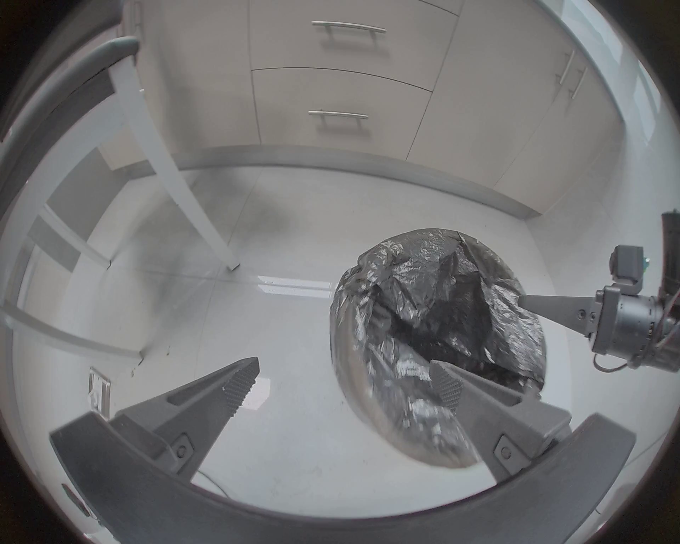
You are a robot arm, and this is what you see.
distance from camera to the point at (213, 304): 35.4 centimetres.
range to the point at (312, 347): 34.7 centimetres.
3D distance between the point at (255, 237) and the point at (343, 329): 40.7 centimetres.
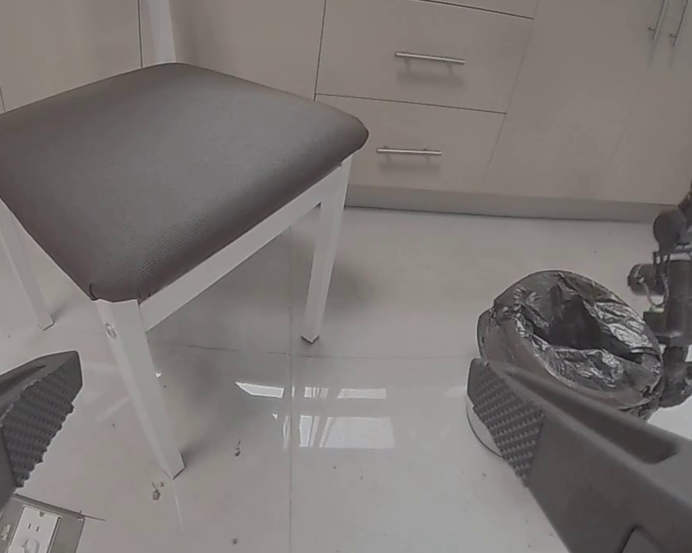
distance from camera to the point at (321, 366): 77.1 centimetres.
range to the point at (442, 423): 73.3 centimetres.
3D distance between the point at (433, 170) and the point at (215, 34): 60.1 centimetres.
